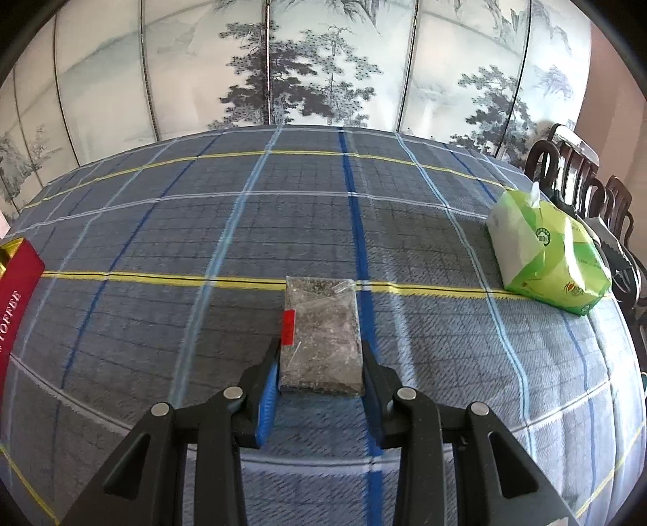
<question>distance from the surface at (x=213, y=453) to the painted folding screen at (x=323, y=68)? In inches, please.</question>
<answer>They're about 36.2 inches apart.</answer>
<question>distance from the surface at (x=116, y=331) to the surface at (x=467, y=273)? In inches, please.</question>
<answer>They're about 10.4 inches apart.</answer>
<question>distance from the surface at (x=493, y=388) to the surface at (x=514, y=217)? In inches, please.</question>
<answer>They're about 5.4 inches apart.</answer>
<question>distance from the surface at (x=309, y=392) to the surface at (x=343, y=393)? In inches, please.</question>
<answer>They're about 0.5 inches apart.</answer>
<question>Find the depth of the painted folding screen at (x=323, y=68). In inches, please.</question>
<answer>Its depth is about 23.5 inches.</answer>
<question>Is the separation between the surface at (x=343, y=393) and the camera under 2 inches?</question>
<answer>no</answer>
